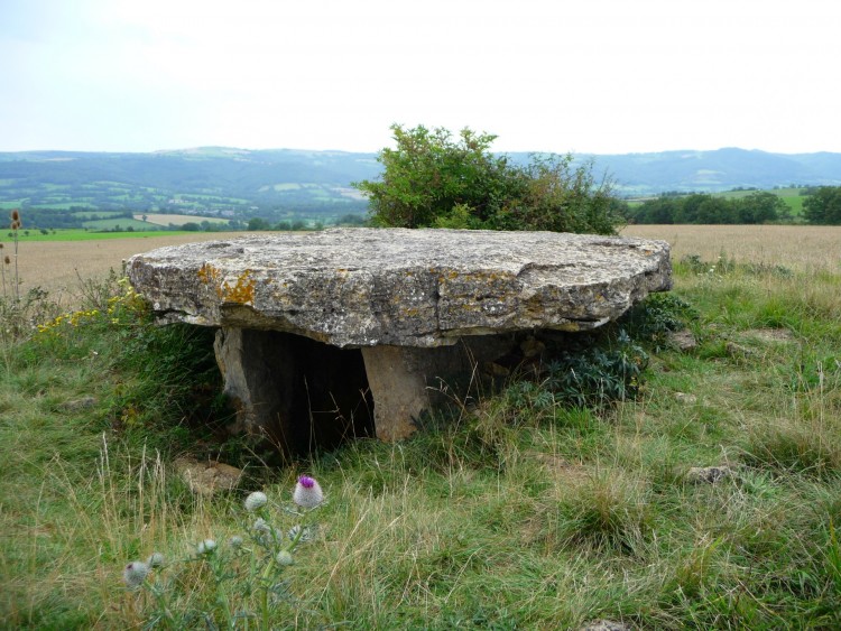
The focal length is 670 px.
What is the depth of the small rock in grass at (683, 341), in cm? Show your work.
Edge pixels: (666, 341), (697, 341)
Actual size ≈ 31.4 cm
Apparent size = 697 - 666 = 31 px
Depth = focal length × actual size / apparent size = 670 × 31.4 / 31 = 678.6 cm
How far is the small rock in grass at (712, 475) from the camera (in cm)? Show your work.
Edge pixels: (686, 475), (732, 473)
Actual size ≈ 28.3 cm
Apparent size = √((732 - 686)² + (475 - 473)²) = 46 px
Depth = focal length × actual size / apparent size = 670 × 28.3 / 46 = 412.2 cm
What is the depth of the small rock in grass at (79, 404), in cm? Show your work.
Edge pixels: (63, 407), (96, 400)
Actual size ≈ 31.9 cm
Apparent size = √((96 - 63)² + (407 - 400)²) = 34 px
Depth = focal length × actual size / apparent size = 670 × 31.9 / 34 = 628.6 cm
